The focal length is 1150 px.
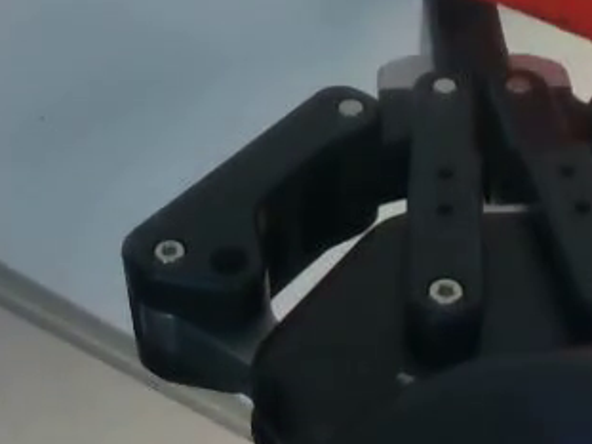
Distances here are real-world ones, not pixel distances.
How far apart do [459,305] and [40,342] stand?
31.5cm

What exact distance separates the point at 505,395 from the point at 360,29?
210mm

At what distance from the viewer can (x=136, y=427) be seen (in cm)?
46.5

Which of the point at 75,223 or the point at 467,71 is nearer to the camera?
the point at 467,71

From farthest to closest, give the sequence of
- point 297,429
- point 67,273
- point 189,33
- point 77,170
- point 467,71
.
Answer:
point 67,273 → point 77,170 → point 189,33 → point 467,71 → point 297,429

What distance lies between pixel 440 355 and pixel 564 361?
0.060ft

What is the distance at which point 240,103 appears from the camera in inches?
13.06

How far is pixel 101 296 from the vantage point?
0.39 m

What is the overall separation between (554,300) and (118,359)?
0.966 feet

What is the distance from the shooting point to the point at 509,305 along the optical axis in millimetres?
137

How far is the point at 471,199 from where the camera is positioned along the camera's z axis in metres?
0.15

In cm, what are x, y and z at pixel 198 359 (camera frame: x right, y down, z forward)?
(-1.3, 1.9, 15.8)

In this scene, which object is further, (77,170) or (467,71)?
(77,170)

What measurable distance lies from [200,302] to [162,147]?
198 mm

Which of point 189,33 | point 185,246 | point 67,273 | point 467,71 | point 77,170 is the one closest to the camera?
point 185,246

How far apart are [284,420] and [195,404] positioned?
31.1 centimetres

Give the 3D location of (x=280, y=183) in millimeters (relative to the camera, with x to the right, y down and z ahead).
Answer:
(-2, -5, 165)

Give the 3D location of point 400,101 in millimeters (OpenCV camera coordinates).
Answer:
(17, -19, 187)

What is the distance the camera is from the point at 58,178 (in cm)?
35.2

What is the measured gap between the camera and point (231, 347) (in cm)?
15.4

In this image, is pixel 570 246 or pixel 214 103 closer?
pixel 570 246

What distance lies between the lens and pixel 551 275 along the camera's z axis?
0.14 metres

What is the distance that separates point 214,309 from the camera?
0.493 ft
